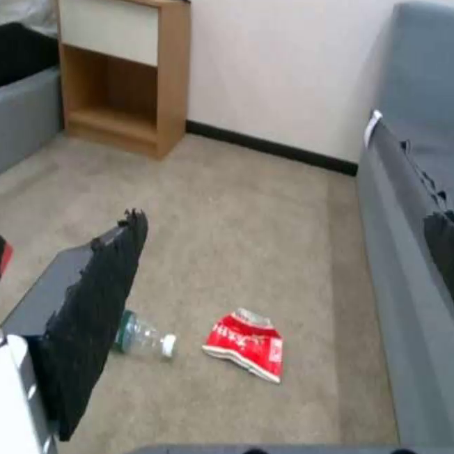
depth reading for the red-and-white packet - 73 centimetres
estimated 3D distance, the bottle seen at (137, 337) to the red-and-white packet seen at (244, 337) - 22 centimetres
